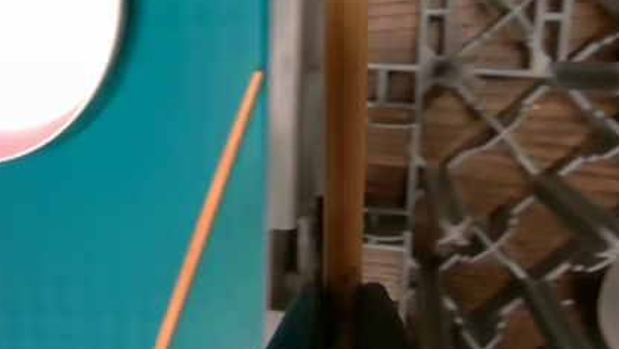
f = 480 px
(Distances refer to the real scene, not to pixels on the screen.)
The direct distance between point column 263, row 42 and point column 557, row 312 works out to 18.7 centimetres.
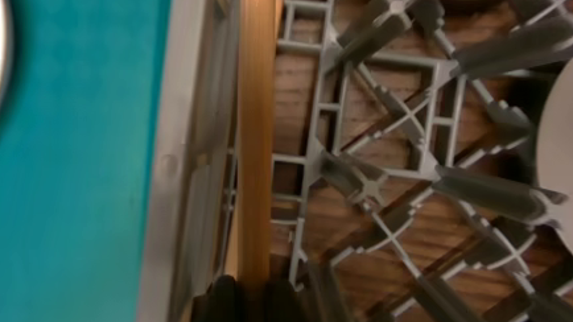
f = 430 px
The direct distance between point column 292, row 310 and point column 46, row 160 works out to 18.4 centimetres.
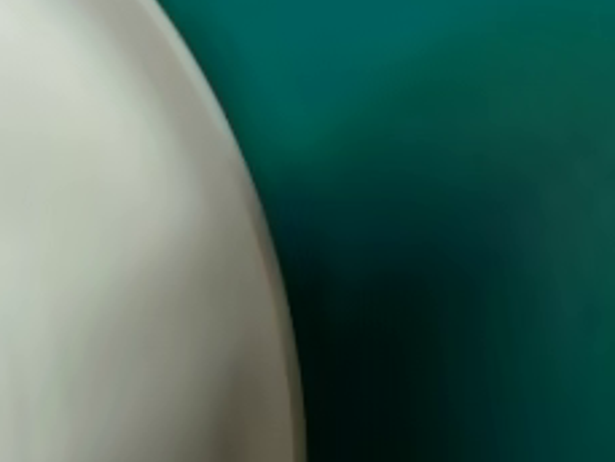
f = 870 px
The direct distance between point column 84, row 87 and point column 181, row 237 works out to 2.5 centimetres.
